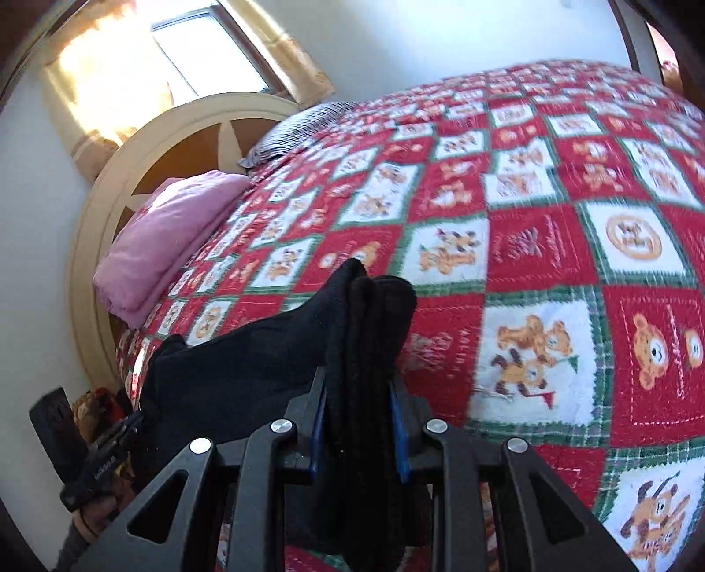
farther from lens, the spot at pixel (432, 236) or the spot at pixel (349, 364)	spot at pixel (432, 236)
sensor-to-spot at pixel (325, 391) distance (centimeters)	10.4
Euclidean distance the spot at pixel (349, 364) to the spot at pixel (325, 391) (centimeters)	1.5
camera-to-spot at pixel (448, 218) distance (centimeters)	23.7
